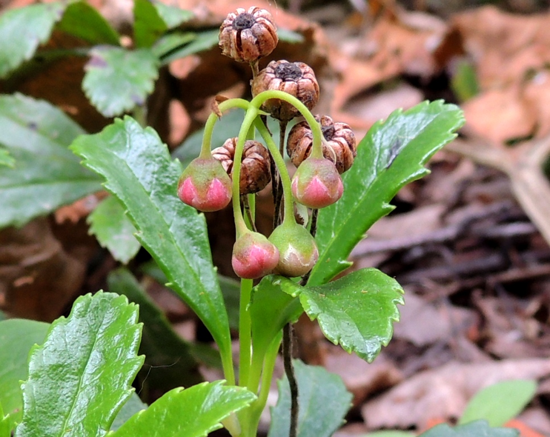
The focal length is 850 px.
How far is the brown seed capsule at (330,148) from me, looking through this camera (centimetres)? 8.3 cm
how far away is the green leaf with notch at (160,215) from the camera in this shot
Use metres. 0.095 m
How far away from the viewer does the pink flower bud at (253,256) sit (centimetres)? 7.9 cm
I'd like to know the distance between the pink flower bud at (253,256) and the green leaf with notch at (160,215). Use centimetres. 1.9 cm
